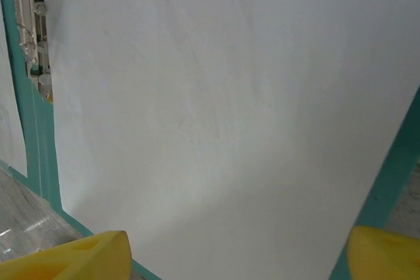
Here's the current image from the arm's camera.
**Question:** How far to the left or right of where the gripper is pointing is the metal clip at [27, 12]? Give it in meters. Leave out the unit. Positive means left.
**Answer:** 0.139

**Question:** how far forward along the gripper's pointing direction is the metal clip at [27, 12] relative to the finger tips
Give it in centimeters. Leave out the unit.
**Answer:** 14.4

